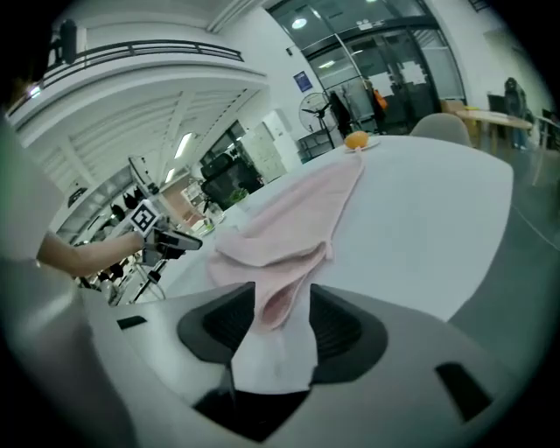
In camera coordinates, point column 393, row 200 has a depth of 17.6cm.
Measured from the camera, the farther of point column 169, row 267 and point column 304, row 235 is point column 169, row 267.
Relative to the camera, point column 225, row 201 sits at a depth of 118.9cm.
Point column 344, row 272 appears at a camera distance of 14.1cm.
From the viewpoint of this photo, point column 364, row 200 is 21.5cm away.
The depth of point column 367, row 262 is 13.5cm.
The 3D distance between point column 344, row 272 and point column 364, row 200 comes to 14.4cm.
Taking depth into account, point column 367, row 262 and point column 225, row 201 are 125.5cm apart.
